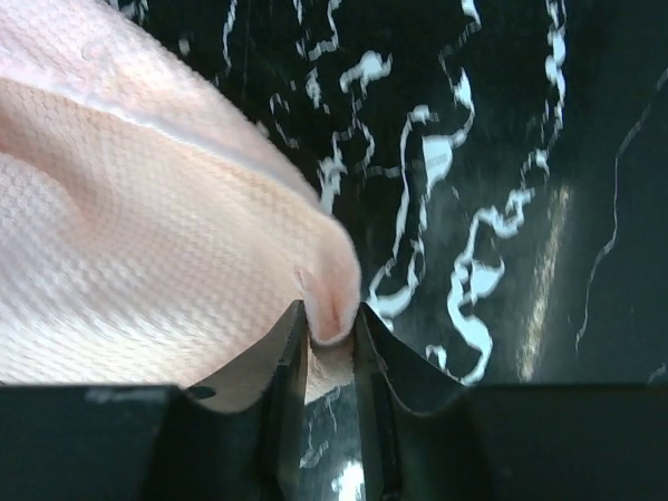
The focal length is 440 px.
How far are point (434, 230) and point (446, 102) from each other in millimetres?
57

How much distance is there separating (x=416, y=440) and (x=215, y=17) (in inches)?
7.68

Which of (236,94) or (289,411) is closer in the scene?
(289,411)

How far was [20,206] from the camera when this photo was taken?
0.580ft

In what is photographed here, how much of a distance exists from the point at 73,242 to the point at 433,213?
154mm

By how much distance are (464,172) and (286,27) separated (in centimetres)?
10.0

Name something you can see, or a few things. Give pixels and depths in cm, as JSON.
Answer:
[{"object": "pink towel", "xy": [118, 229], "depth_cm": 17.5}]

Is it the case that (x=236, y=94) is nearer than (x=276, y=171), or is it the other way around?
(x=276, y=171)

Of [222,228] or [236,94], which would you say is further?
[236,94]

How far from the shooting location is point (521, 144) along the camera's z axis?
0.192m

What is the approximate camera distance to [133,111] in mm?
162

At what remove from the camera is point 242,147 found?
6.17 inches

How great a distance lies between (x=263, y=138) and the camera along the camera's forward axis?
162 millimetres

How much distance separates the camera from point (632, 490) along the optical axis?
29 mm

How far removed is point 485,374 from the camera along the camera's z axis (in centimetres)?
21.9

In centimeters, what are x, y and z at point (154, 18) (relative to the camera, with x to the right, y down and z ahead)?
(-7.9, -10.2, 19.1)

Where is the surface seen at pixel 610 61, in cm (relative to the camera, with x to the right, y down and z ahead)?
(11.6, -7.9, 18.2)

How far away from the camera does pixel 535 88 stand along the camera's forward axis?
0.186 meters
